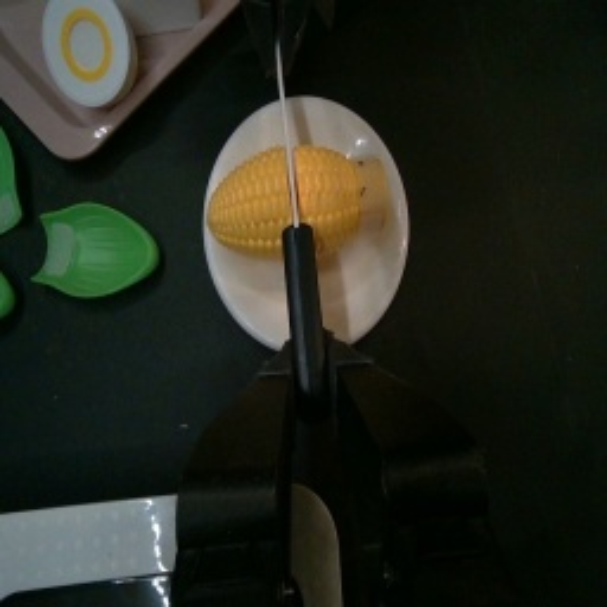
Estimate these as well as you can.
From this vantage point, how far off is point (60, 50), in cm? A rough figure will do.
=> I'd say 16 centimeters.
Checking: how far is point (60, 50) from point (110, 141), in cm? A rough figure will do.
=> It's about 3 centimeters.
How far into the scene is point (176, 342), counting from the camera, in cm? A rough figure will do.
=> Looks like 17 centimeters.
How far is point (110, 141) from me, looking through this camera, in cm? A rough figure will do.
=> Point (110, 141) sits about 18 centimeters away.
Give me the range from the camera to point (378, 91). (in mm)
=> Approximately 191 millimeters.
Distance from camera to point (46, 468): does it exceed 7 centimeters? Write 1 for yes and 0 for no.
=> 1
